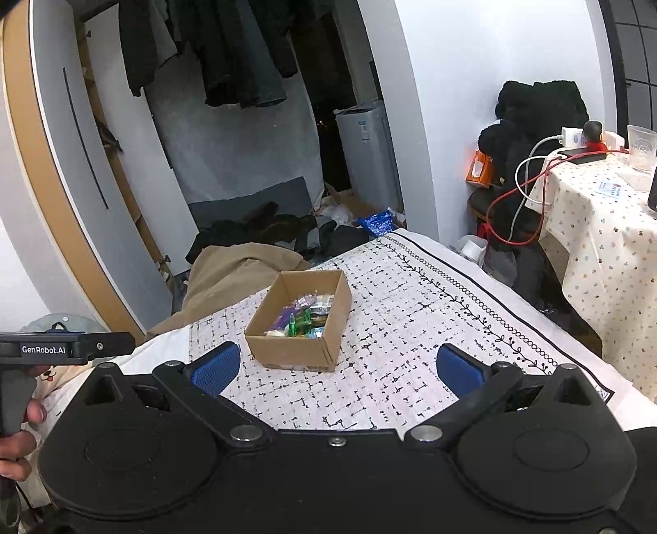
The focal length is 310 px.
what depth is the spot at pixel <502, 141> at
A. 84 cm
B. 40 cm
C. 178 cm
A
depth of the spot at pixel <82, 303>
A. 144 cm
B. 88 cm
B
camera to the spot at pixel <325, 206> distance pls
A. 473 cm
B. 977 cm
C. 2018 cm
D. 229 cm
D
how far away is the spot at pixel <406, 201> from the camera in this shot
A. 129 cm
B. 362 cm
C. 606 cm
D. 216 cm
A
